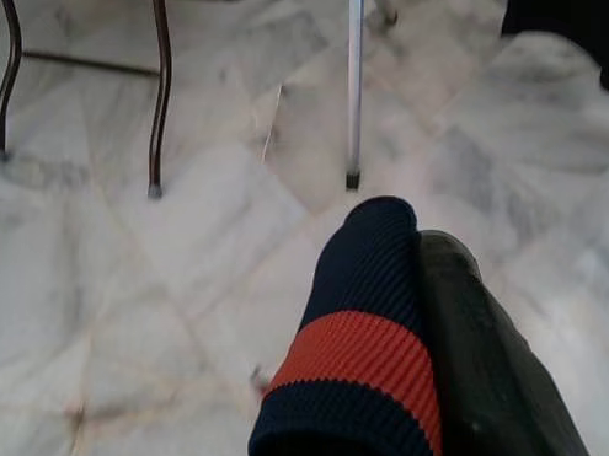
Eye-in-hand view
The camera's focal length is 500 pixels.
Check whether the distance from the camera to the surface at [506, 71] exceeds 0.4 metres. yes
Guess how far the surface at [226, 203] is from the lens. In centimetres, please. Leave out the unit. 92.1
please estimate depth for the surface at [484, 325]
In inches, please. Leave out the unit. 2.6
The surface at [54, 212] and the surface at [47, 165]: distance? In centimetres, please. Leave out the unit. 12.4
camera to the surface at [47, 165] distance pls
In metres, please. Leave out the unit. 1.039
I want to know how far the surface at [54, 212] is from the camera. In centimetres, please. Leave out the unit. 98.2
